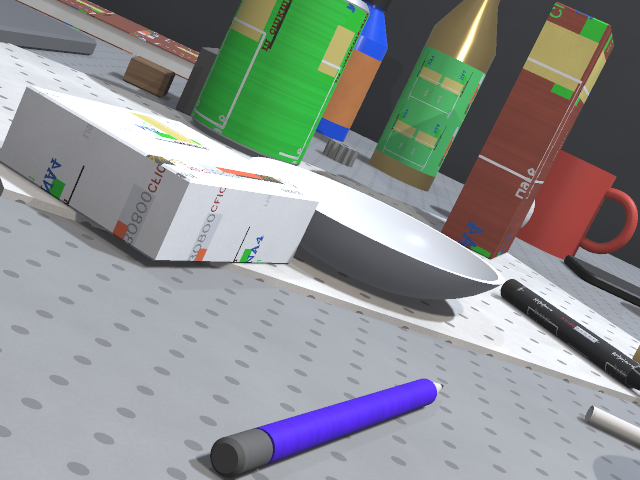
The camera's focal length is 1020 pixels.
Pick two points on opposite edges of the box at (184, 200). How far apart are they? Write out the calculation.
True size ≈ 11.0 cm
Endpoints: (18, 108), (290, 260)
Size in the image = √((290 − 18)² + (260 − 108)²) = 312 px
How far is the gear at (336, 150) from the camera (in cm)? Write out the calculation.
True size ≈ 2.6 cm
Endpoints: (326, 145), (354, 159)
Size in the image = √((354 − 326)² + (159 − 145)²) = 31 px
Distance = focal length × true size / size in the image = 1020 × 2.6 / 31 = 85.5 cm
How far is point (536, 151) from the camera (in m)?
0.640
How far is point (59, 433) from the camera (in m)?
0.182
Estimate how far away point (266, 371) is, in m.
0.263
